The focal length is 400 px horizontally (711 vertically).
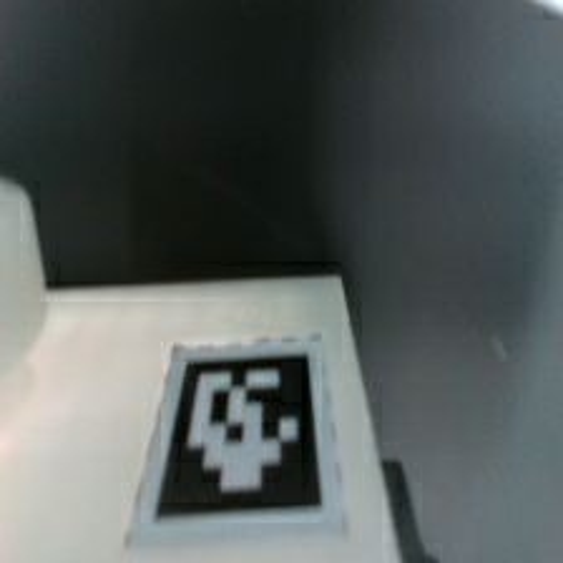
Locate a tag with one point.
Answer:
[240, 428]

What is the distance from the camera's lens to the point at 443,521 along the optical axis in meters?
0.109
